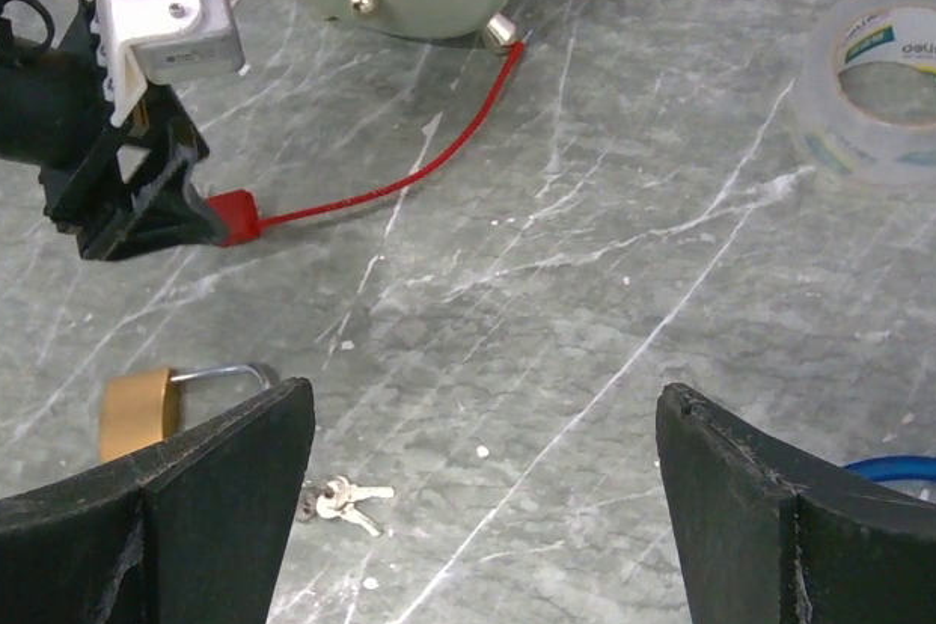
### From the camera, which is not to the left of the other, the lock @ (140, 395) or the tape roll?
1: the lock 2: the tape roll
2

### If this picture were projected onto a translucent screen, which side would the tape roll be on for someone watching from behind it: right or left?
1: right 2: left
2

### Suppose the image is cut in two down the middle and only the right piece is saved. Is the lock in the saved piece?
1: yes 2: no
2

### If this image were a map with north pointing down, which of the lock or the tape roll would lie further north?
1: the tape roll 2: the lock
2

